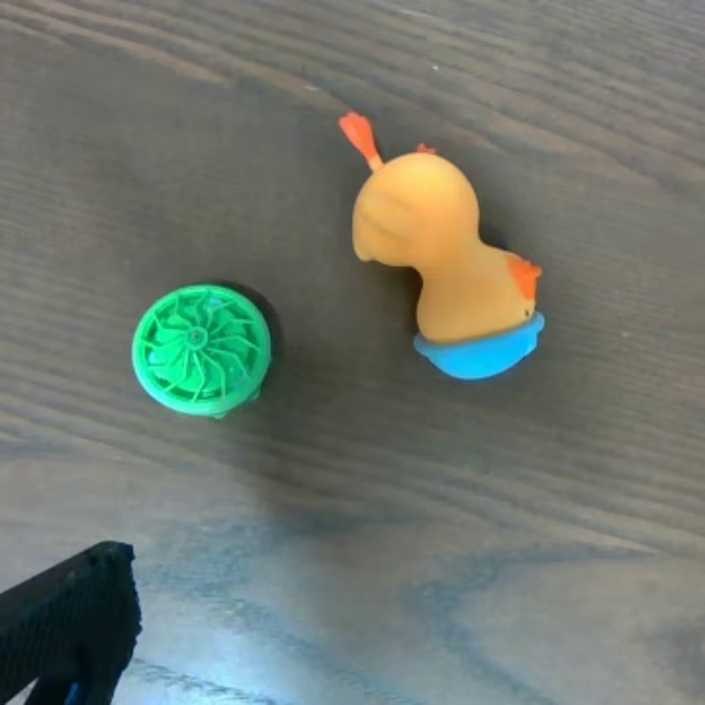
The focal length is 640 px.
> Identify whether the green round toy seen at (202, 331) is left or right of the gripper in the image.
Left.
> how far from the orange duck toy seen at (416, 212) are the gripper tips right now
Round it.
7 in.
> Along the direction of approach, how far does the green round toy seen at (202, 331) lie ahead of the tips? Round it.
6 in.
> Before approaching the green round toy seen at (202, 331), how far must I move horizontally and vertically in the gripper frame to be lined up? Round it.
Left: 3 in; down: 1 in.
